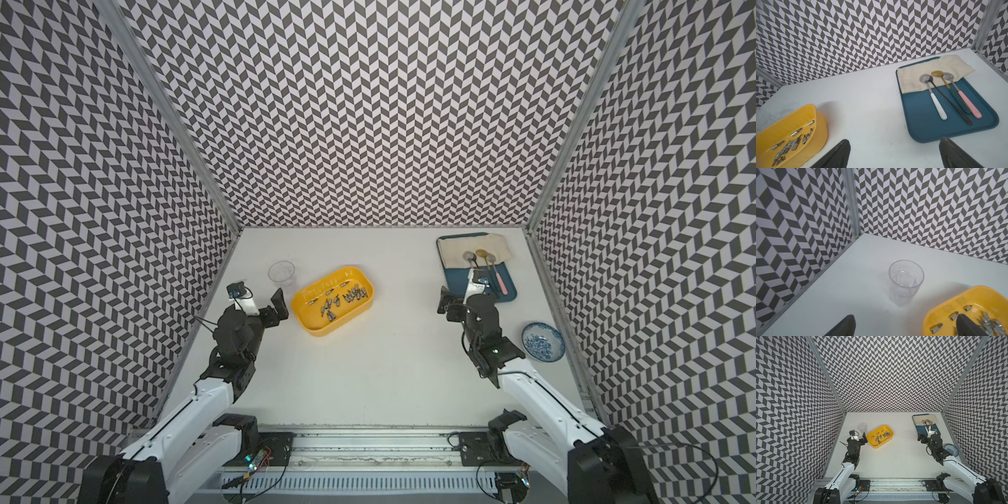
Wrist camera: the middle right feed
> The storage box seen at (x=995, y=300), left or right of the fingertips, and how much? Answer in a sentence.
It's 255 mm right.
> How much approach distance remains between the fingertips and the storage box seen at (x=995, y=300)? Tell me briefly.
130 mm from the fingertips.
